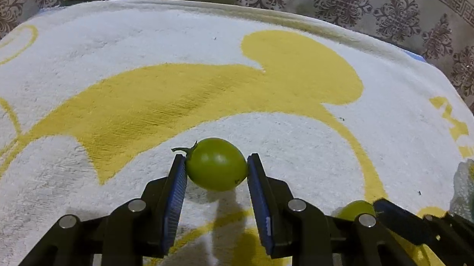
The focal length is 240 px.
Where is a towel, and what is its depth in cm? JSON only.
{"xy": [75, 111], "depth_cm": 15.9}
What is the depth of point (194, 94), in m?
0.193
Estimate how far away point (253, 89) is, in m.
0.211
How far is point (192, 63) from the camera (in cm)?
22.1
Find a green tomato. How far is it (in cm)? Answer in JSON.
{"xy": [216, 165], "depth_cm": 11.2}
